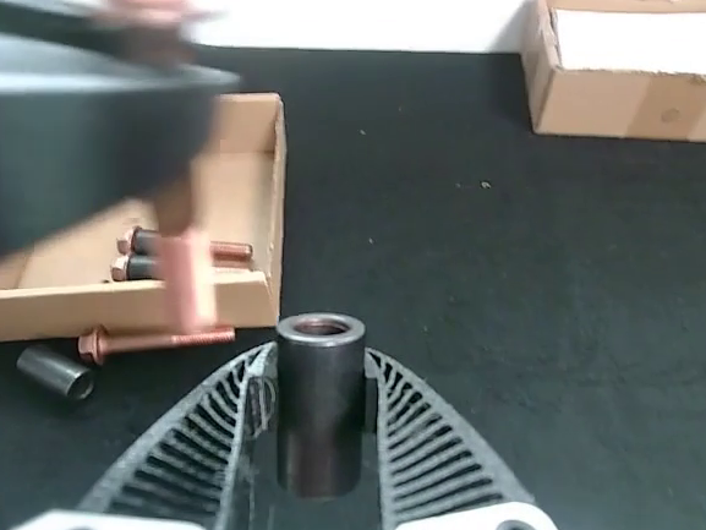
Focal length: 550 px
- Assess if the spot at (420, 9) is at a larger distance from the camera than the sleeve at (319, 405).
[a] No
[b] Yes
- b
